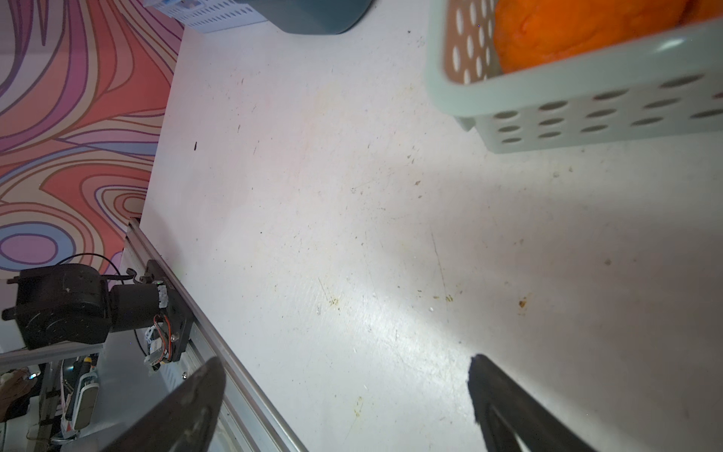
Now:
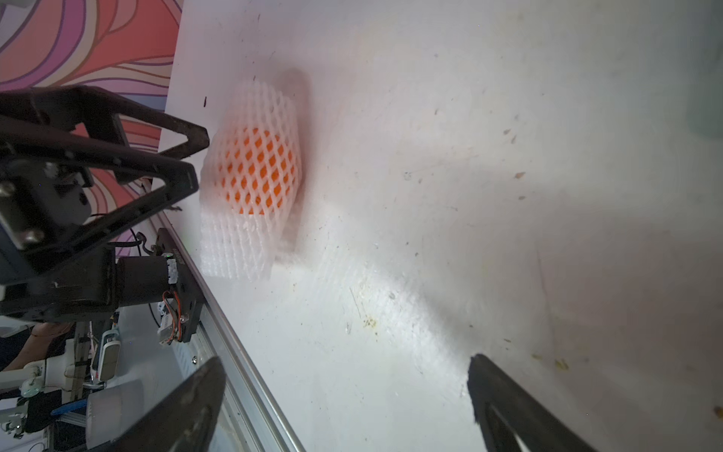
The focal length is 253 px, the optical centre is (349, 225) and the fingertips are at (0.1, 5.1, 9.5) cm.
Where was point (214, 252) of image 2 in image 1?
[203, 273]
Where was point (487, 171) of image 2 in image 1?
[400, 182]
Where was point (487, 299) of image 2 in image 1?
[406, 266]
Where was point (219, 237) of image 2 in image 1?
[207, 259]
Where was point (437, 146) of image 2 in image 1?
[370, 168]
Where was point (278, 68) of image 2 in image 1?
[258, 119]
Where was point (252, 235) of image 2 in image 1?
[237, 253]
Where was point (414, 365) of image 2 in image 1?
[365, 325]
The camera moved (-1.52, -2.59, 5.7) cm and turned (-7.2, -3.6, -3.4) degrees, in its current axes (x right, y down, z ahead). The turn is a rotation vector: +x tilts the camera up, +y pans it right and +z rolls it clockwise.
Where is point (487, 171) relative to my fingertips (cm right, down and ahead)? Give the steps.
Match in image 1: (400, 182)
Lens distortion: small
Corrected for the turn = (400, 182) rotated by (7.2, 3.6, 3.4) degrees = (422, 151)
Disparity in x = 422 - 487 = -65 px
Pixels from centre = 422 - 349 = 73 px
Depth = (focal length * move right - pixels from centre * move ahead) / disparity = (253 * (-1.52) - 73 * 5.7) / (-65) = (-384.56 - 416.1) / (-65) = -800.66 / (-65) = 12.3 cm
Right of the camera = (x - centre x) * depth / focal length = (487 - 349) * 12.3 / 253 = 6.7 cm
Down from the camera = (y - centre y) * depth / focal length = (171 - 225) * 12.3 / 253 = -2.6 cm
Offset = (right, down, depth) - fingertips = (6.7, -2.6, 12.3) - (0.1, 5.1, 9.5) = (6.6, -7.7, 2.8) cm
Between the fingers? no
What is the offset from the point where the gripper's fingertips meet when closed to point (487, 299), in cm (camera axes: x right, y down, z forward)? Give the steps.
Match in image 1: (406, 266)
Lens distortion: small
Corrected for the turn = (406, 266) rotated by (7.2, 3.6, 3.4) degrees = (420, 238)
Disparity in x = 420 - 487 = -67 px
Pixels from centre = 420 - 349 = 71 px
Depth = (focal length * move right - pixels from centre * move ahead) / disparity = (253 * (-1.52) - 71 * 5.7) / (-67) = (-384.56 - 404.7) / (-67) = -789.26 / (-67) = 11.8 cm
Right of the camera ≈ 6.5 cm
Down from the camera ≈ 3.2 cm
Offset = (right, down, depth) - fingertips = (6.5, 3.2, 11.8) - (0.1, 5.1, 9.5) = (6.4, -1.9, 2.3) cm
Between the fingers? no
